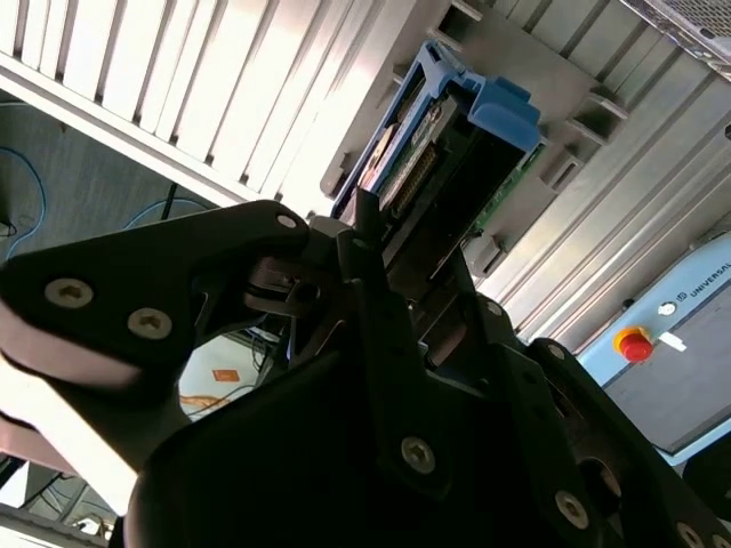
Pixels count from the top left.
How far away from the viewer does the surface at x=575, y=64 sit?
The depth of the surface at x=575, y=64 is 15.2 inches.
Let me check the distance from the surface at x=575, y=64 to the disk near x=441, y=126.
The segment joining the surface at x=575, y=64 and the disk near x=441, y=126 has a length of 12.9 inches.
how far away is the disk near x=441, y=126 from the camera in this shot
The distance from the camera to the disk near x=441, y=126 comes out to 5.2 inches.
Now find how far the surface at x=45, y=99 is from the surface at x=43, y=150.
A string stretched from the surface at x=43, y=150 to the surface at x=45, y=99 would measure 45.0 inches.
